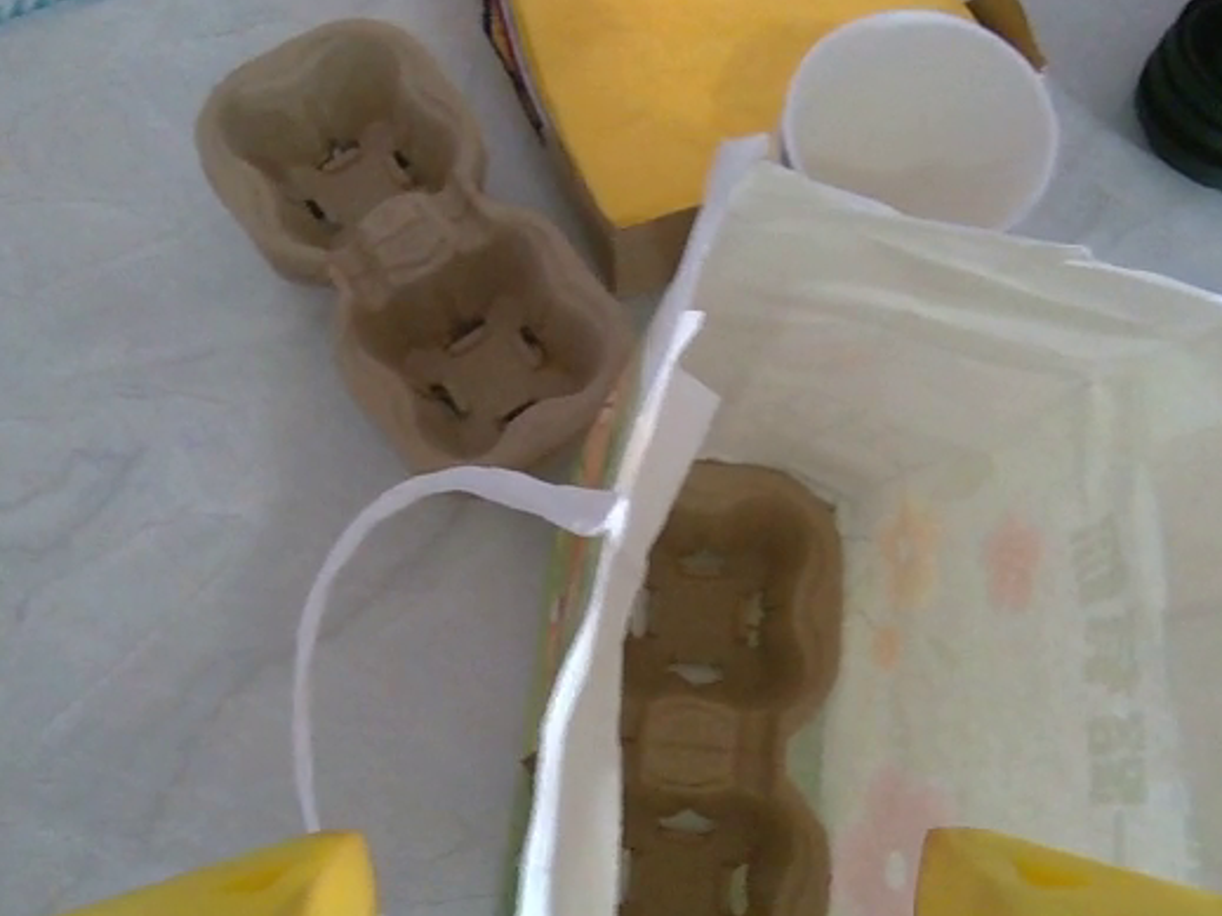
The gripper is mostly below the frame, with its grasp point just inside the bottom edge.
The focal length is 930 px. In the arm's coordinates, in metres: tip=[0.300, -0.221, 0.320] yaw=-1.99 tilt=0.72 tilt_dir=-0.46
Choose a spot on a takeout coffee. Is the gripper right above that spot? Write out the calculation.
Takeout coffee: pixel (921, 114)
Where the gripper would land: (616, 809)
Gap right in the picture ≈ 0.097 m
Gap up in the picture ≈ 0.216 m
Picture right, in the arm's axes = (cos(yaw), sin(yaw)) = (cos(-1.99), sin(-1.99)) = (-0.407, -0.913)
Picture up, in the arm's axes = (-sin(yaw), cos(yaw)) = (0.913, -0.407)
Move = gap right × picture right + gap up × picture up = 0.097 × (-0.407, -0.913) + 0.216 × (0.913, -0.407) = (0.158, -0.176) m
Target = tip + move = (0.300, -0.221) + (0.158, -0.176) = (0.458, -0.397) m
Distance to move = √(0.158² + (-0.176)²) = 0.237 m
Lined up (within 0.02 m)? 0.237 ≥ 0.02, so no
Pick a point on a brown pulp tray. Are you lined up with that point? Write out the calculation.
Brown pulp tray: pixel (724, 740)
Where the gripper would land: (616, 809)
Gap right in the picture ≈ 0.041 m
Gap up in the picture ≈ 0.025 m
Picture right, in the arm's axes = (cos(yaw), sin(yaw)) = (cos(-1.99), sin(-1.99)) = (-0.407, -0.913)
Picture up, in the arm's axes = (-sin(yaw), cos(yaw)) = (0.913, -0.407)
Move = gap right × picture right + gap up × picture up = 0.041 × (-0.407, -0.913) + 0.025 × (0.913, -0.407) = (0.006, -0.048) m
Target = tip + move = (0.300, -0.221) + (0.006, -0.048) = (0.306, -0.269) m
Distance to move = √(0.006² + (-0.048)²) = 0.048 m
Lined up (within 0.02 m)? 0.048 ≥ 0.02, so no
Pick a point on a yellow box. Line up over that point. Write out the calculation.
Yellow box: pixel (698, 57)
Where the gripper would land: (616, 809)
Gap right in the picture ≈ 0.037 m
Gap up in the picture ≈ 0.330 m
Picture right, in the arm's axes = (cos(yaw), sin(yaw)) = (cos(-1.99), sin(-1.99)) = (-0.407, -0.913)
Picture up, in the arm's axes = (-sin(yaw), cos(yaw)) = (0.913, -0.407)
Move = gap right × picture right + gap up × picture up = 0.037 × (-0.407, -0.913) + 0.330 × (0.913, -0.407) = (0.286, -0.168) m
Target = tip + move = (0.300, -0.221) + (0.286, -0.168) = (0.586, -0.389) m
Distance to move = √(0.286² + (-0.168)²) = 0.332 m
Lined up before moving (within 0.02 m)? 0.332 ≥ 0.02, so no
